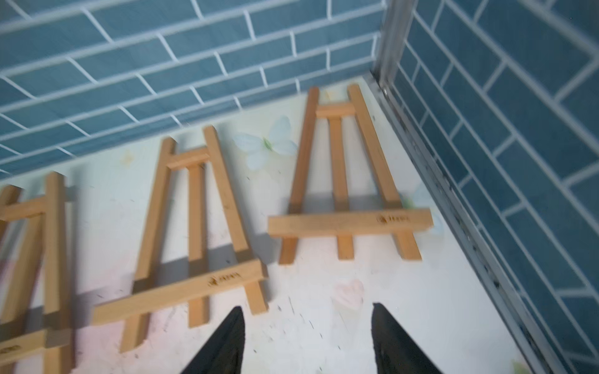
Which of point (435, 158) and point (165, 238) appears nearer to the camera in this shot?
point (165, 238)

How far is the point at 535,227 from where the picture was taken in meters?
0.244

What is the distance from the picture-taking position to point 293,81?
405 millimetres

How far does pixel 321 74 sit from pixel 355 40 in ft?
0.261

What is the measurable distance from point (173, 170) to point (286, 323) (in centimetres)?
29.6

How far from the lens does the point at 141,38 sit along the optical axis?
298 millimetres

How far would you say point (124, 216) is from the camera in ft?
1.107

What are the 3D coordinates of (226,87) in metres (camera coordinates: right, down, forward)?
(-0.136, -0.180, 0.384)

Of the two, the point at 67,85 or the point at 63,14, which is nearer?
the point at 63,14

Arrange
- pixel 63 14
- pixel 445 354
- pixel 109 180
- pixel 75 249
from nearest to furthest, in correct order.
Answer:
pixel 445 354 → pixel 63 14 → pixel 75 249 → pixel 109 180

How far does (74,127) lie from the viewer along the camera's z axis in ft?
1.277

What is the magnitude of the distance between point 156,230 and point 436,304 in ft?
1.243

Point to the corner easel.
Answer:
(337, 155)

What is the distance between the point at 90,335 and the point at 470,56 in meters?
0.592

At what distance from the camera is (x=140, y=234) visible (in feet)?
1.059

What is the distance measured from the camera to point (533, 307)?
0.271 m

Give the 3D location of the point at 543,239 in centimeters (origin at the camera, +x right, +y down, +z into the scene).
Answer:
(27.6, 4.9, 23.8)

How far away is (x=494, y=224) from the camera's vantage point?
29.7 cm
